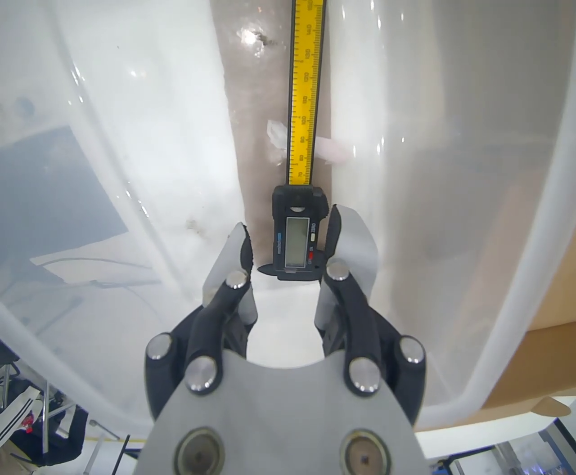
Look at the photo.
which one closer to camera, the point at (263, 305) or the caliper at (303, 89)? the caliper at (303, 89)
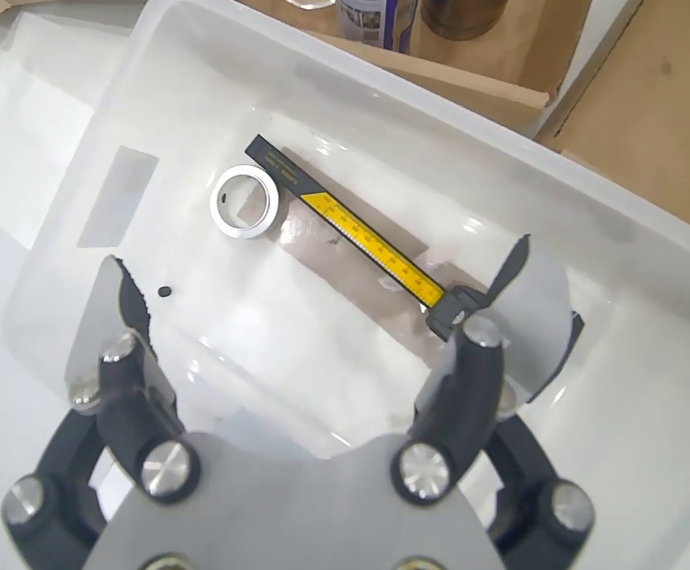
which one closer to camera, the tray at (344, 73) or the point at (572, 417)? the tray at (344, 73)
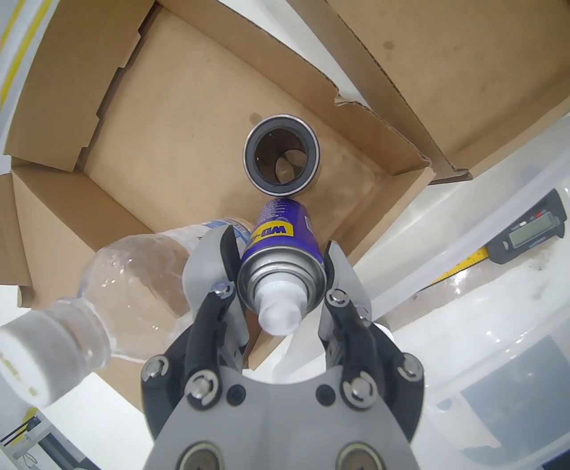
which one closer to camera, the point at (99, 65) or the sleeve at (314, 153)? the sleeve at (314, 153)
